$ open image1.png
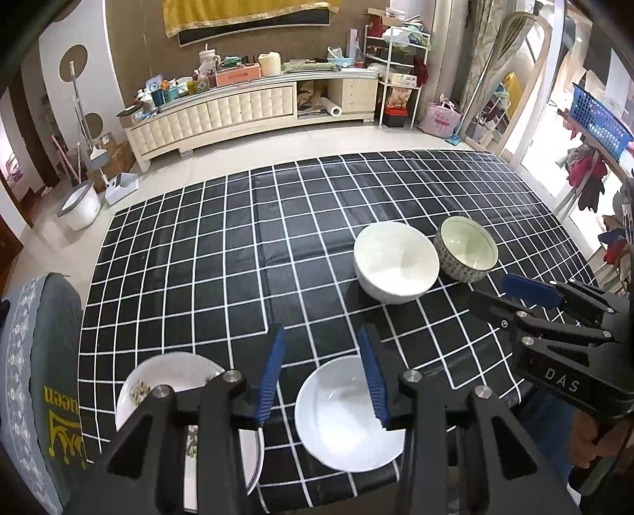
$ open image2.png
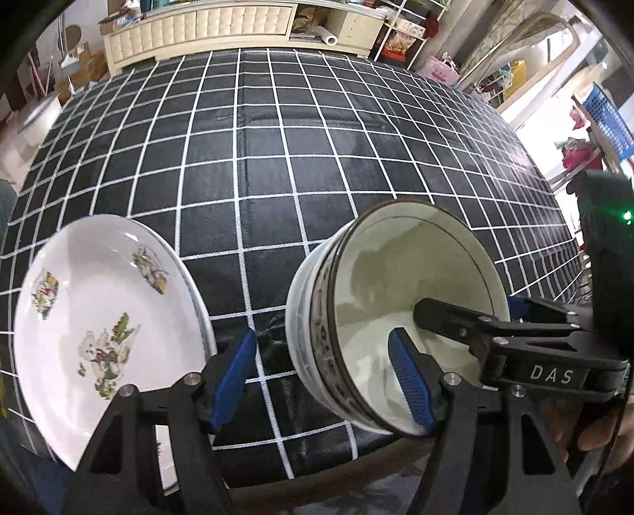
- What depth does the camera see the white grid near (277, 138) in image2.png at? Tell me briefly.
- 21.8 cm or so.
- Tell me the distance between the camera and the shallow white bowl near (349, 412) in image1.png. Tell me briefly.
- Maybe 22.4 cm.
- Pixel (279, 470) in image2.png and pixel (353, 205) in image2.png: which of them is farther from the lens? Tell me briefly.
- Looks like pixel (353, 205) in image2.png.
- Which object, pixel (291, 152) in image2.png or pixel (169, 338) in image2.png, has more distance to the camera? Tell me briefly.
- Pixel (291, 152) in image2.png, it's more distant.
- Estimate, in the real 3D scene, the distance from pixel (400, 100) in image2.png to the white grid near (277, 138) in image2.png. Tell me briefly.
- approx 24.7 cm
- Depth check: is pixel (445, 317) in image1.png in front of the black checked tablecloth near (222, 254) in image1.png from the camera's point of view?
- Yes
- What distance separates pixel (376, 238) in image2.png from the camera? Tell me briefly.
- Somewhere near 11.4 cm.
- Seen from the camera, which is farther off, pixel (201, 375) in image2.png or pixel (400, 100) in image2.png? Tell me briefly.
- That would be pixel (400, 100) in image2.png.
